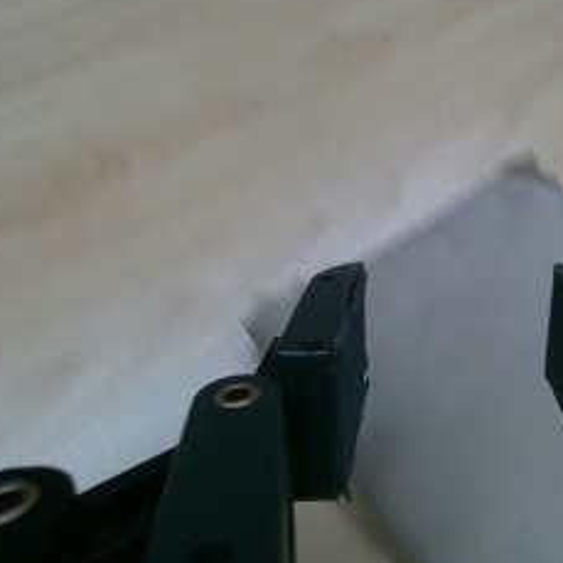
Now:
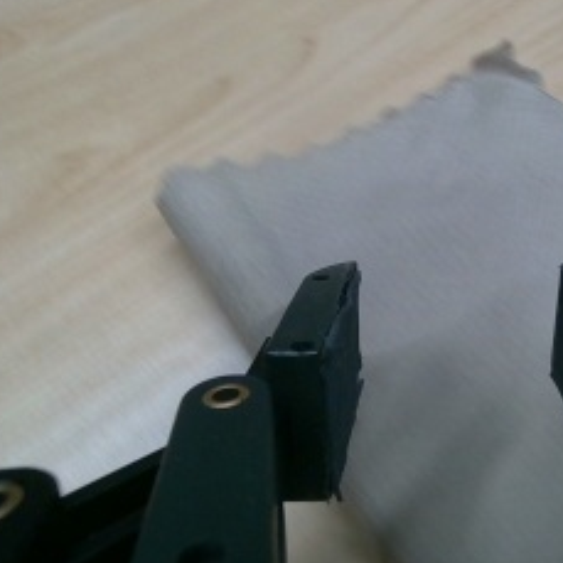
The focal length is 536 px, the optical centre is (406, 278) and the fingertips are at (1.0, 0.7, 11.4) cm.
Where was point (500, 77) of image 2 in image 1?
[526, 184]
